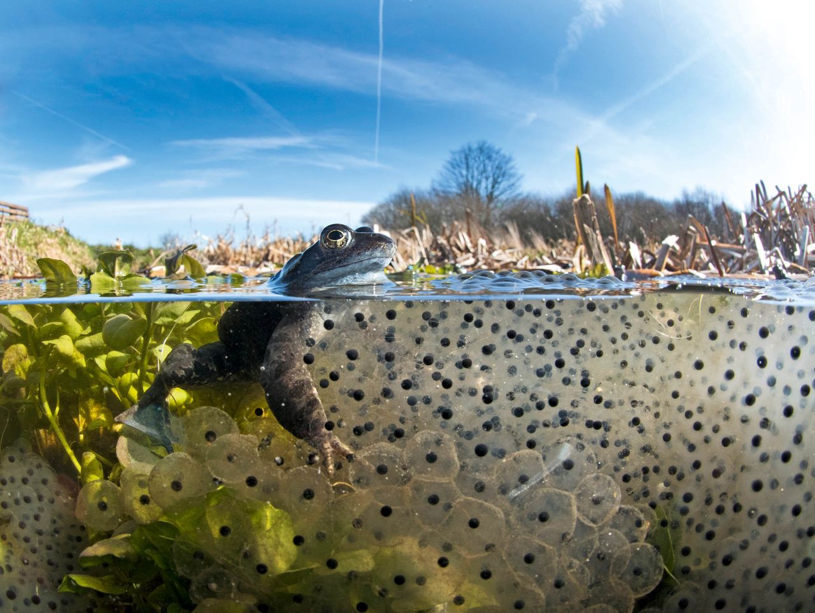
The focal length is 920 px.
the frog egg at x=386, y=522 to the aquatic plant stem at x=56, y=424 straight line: 3 inches
